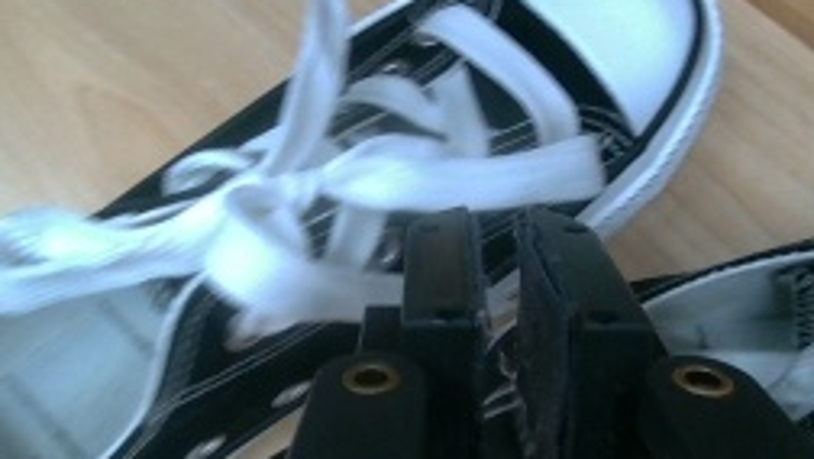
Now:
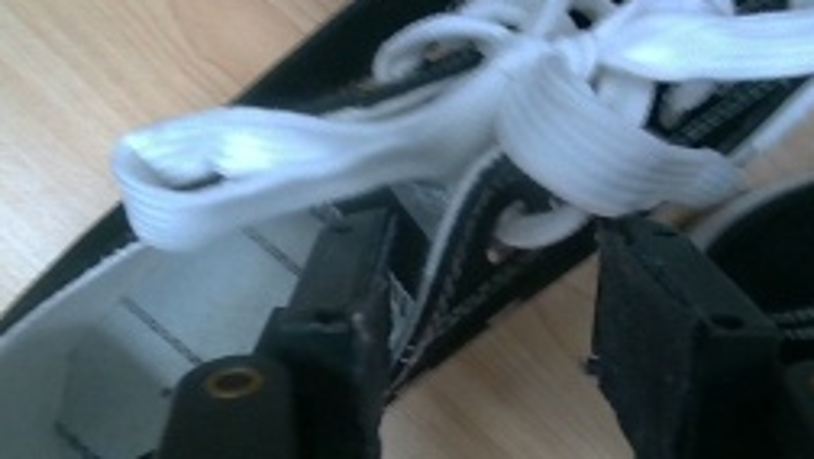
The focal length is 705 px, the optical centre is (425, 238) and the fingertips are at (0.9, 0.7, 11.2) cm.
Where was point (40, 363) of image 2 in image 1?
out of view
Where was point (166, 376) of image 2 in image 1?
[28, 450]
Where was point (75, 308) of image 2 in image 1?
out of view
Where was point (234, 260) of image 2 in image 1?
[100, 344]
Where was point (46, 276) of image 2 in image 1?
out of view
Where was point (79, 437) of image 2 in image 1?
out of view
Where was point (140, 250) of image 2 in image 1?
out of view
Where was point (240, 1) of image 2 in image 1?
[148, 132]
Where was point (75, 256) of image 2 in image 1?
out of view
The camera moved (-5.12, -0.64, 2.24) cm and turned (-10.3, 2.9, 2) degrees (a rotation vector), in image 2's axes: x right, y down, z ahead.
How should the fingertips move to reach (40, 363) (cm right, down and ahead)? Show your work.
Same point in image 1: out of view, so can't triangulate
Depth ≈ 14.5 cm
Right of the camera = (x - centre x) · depth / focal length = (40 - 425) · 14.5 / 705 = -7.9 cm
Down from the camera = (y - centre y) · depth / focal length = (363 - 238) · 14.5 / 705 = 2.6 cm
Offset = (right, down, depth) - fingertips = (-7.9, 2.6, 14.5) - (0.9, 0.7, 11.2) = (-8.8, 1.9, 3.3) cm
Between the fingers? no
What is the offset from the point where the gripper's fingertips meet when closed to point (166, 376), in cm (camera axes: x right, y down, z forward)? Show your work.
Same point in image 1: (28, 450)
Lens distortion: small
Without the rotation = (28, 450) rotated by (10.3, -2.9, -2) degrees = (2, 336)
Shift in x = 2 - 166 = -164 px
Pixels from centre = 2 - 425 = -423 px
Depth = (focal length · move right - pixels from centre · move ahead) / shift = (705 · (-5.12) - (-423) · 2.24) / (-164) = (-3609.6 - (-947.52)) / (-164) = -2662.08 / (-164) = 16.2 cm
Right of the camera = (x - centre x) · depth / focal length = (166 - 425) · 16.2 / 705 = -6.0 cm
Down from the camera = (y - centre y) · depth / focal length = (376 - 238) · 16.2 / 705 = 3.2 cm
Offset = (right, down, depth) - fingertips = (-6.0, 3.2, 16.2) - (0.9, 0.7, 11.2) = (-6.9, 2.5, 5.0) cm
Between the fingers? no
